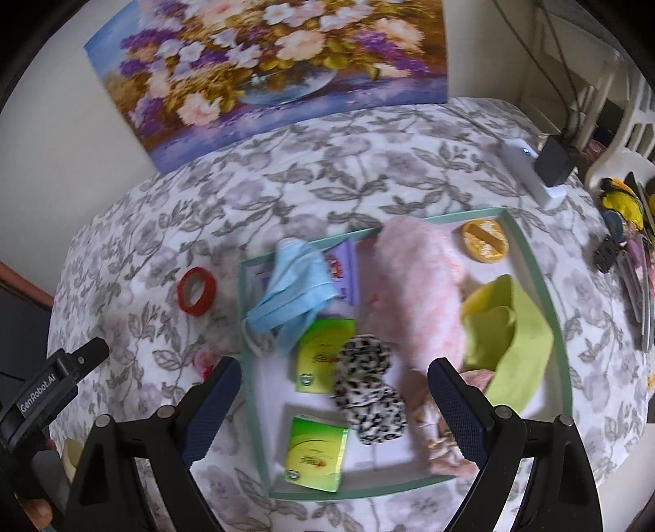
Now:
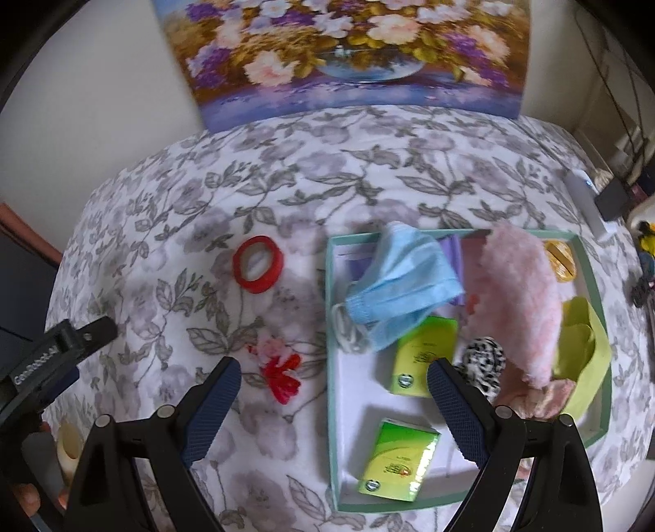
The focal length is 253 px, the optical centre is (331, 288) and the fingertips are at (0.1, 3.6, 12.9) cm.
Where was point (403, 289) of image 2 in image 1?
[284, 299]
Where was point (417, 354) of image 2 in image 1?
[315, 355]
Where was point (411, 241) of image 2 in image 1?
[297, 254]
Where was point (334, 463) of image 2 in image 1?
[262, 456]
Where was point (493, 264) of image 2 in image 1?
[381, 260]
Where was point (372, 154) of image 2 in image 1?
[286, 174]
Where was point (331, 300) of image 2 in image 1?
[241, 315]
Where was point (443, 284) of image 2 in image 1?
[314, 290]
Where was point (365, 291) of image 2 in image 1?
[258, 306]
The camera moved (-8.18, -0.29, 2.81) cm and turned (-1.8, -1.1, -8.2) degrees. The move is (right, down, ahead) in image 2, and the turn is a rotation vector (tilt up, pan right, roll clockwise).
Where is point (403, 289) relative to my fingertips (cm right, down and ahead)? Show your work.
Same point in image 1: (284, 299)
Lens distortion: small
Corrected for the turn = (284, 299) rotated by (1.8, 1.1, 8.2) degrees = (288, 285)
Shift in x = 288 − 403 = -115 px
Pixels from centre = 288 − 331 = -43 px
Depth = (focal length × move right − pixels from centre × move ahead) ÷ shift = (253 × (-8.18) − (-43) × 2.81) ÷ (-115) = (-2069.54 − (-120.83)) ÷ (-115) = -1948.71 ÷ (-115) = 16.9 cm
Right of the camera ≈ 5.0 cm
Down from the camera ≈ 0.1 cm
Offset = (right, down, depth) − fingertips = (5.0, 0.1, 16.9) − (0.1, 3.6, 12.9) = (4.9, -3.5, 4.0) cm
Between the fingers? no
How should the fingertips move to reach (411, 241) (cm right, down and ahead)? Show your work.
Same point in image 1: (297, 254)
Lens distortion: small
Corrected for the turn = (297, 254) rotated by (1.8, 1.1, 8.2) degrees = (308, 242)
Shift in x = 308 − 411 = -103 px
Pixels from centre = 308 − 331 = -23 px
Depth = (focal length × move right − pixels from centre × move ahead) ÷ shift = (253 × (-8.18) − (-23) × 2.81) ÷ (-103) = (-2069.54 − (-64.63)) ÷ (-103) = -2004.91 ÷ (-103) = 19.5 cm
Right of the camera ≈ 6.5 cm
Down from the camera ≈ -3.8 cm
Offset = (right, down, depth) − fingertips = (6.5, -3.8, 19.5) − (0.1, 3.6, 12.9) = (6.4, -7.4, 6.6) cm
Between the fingers? no
